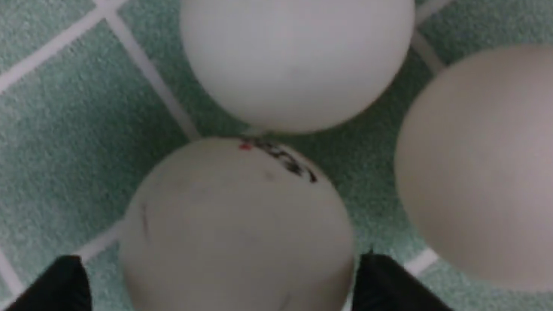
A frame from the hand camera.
[request] Distance between the spot at [189, 15] and the logo ball near [236, 251] please
Use millimeters. Roughly is fine. Don't use digits.
[reply] Forty-three millimetres
[request] When you look at this photo, can you tell me which of the two, the spot at [545, 279] or the spot at [382, 142], is positioned farther away from the camera that took it?
[reply] The spot at [382, 142]
[request] is the camera less than 71 millimetres away from the spot at [48, 145]
Yes or no?
[reply] No
